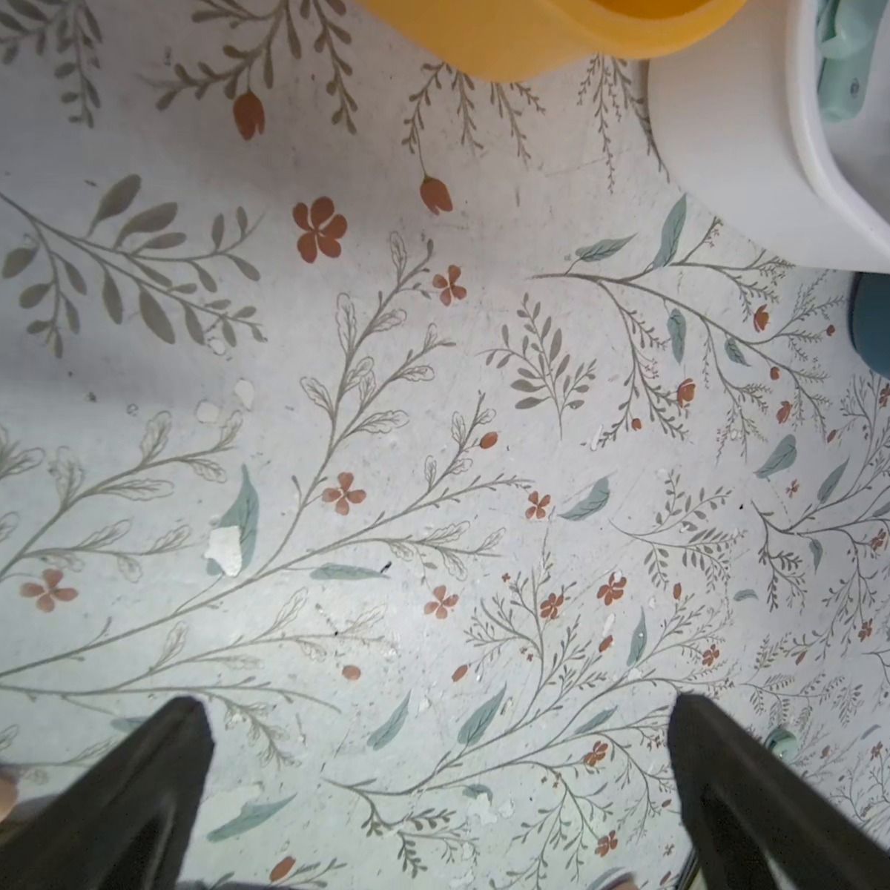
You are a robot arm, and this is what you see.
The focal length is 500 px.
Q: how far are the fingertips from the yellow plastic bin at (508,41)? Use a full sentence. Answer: Measured at the fingertips, my distance to the yellow plastic bin is 143 millimetres.
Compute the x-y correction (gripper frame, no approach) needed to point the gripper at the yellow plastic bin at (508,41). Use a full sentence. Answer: Aligning the claw with the yellow plastic bin at (508,41) in the tool frame takes 14 millimetres right and 114 millimetres up.
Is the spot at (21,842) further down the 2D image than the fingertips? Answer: Yes.
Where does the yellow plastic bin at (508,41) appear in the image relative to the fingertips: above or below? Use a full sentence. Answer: The yellow plastic bin at (508,41) appears above the fingertips in the image.
